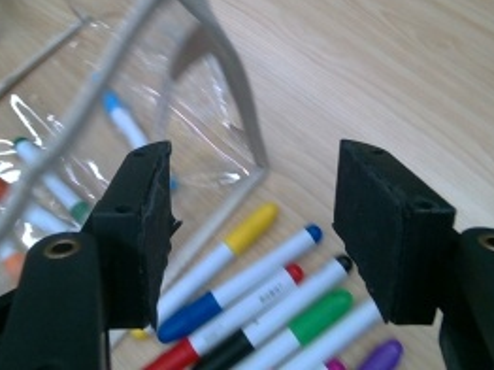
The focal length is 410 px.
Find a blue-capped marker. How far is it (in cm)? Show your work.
Location: (208, 306)
Edge pixels: (159, 338), (320, 230)
Size in the image = √((320 - 159)² + (338 - 230)²) = 194 px
Physical size ≈ 13.5 cm
Depth = focal length · physical size / size in the image = 410 · 13.5 / 194 = 28.5 cm
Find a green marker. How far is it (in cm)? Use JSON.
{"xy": [327, 310], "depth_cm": 27.2}
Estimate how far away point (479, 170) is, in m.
0.312
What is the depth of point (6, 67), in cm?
40.0
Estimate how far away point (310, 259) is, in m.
0.299
